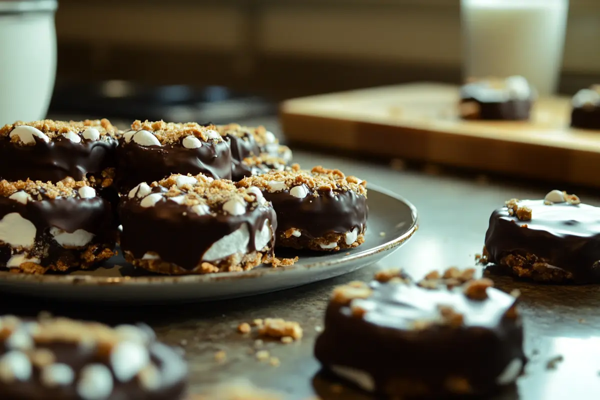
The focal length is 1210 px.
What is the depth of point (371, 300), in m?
0.449
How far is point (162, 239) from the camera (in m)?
0.502
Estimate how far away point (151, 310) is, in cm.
51.2
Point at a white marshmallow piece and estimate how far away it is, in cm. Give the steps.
Pixel: (229, 244)
Endpoints: (203, 259), (249, 232)
Size in the image = sqrt((249 - 203)^2 + (259 - 232)^2) = 53 px
Physical size: about 2.2 cm
Distance from the camera = focal length * physical size / size in the image = 1210 * 2.2 / 53 = 50.2 cm
